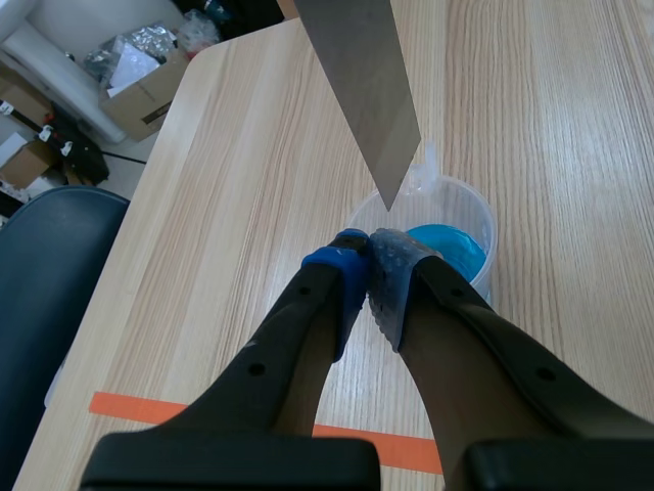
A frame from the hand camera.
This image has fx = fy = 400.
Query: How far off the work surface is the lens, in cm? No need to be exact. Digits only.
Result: 30
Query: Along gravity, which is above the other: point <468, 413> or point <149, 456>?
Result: point <149, 456>
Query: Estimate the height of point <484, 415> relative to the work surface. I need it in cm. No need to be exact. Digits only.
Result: 21
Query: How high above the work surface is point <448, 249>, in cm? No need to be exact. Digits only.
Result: 4
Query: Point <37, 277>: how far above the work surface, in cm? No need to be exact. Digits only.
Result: 3
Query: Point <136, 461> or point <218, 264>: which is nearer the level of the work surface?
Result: point <218, 264>
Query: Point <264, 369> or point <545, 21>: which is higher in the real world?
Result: point <264, 369>
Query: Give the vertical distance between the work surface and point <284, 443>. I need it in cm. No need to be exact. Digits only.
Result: 25
